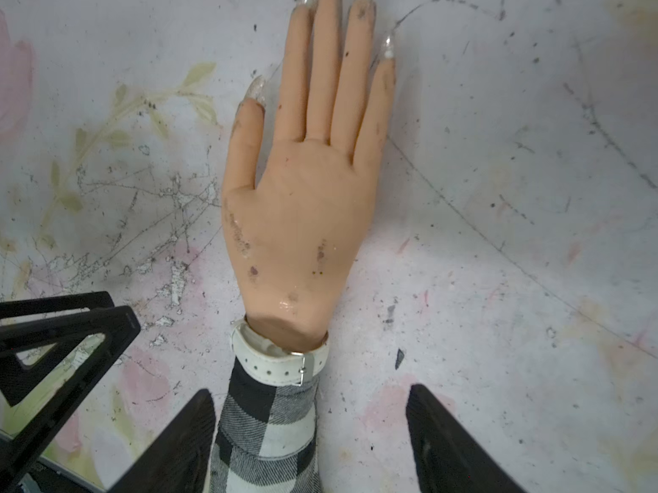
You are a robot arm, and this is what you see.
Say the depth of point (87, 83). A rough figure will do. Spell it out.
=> twenty-one centimetres
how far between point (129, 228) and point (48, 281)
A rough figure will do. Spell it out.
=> twelve centimetres
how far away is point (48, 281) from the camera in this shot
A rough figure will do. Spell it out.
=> twenty-six centimetres
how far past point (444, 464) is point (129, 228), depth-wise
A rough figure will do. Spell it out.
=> fifteen centimetres
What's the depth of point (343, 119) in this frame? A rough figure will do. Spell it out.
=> fifteen centimetres
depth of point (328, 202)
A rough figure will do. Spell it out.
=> fourteen centimetres
